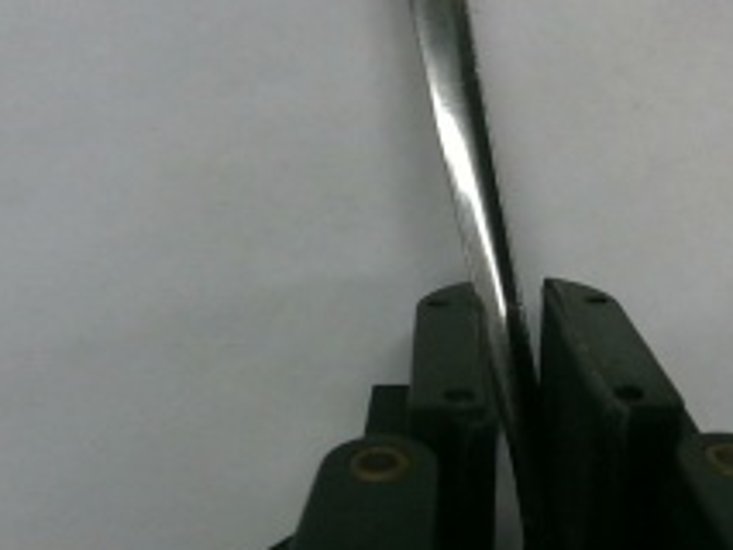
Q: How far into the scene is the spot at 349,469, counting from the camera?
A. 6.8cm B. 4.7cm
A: A.
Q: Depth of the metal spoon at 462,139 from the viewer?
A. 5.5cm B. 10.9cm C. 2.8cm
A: B.
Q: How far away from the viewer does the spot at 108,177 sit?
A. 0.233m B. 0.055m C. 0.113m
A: C.
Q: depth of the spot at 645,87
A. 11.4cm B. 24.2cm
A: A.
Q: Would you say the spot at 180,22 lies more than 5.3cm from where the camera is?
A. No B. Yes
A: B.
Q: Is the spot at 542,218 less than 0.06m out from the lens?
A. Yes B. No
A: B.
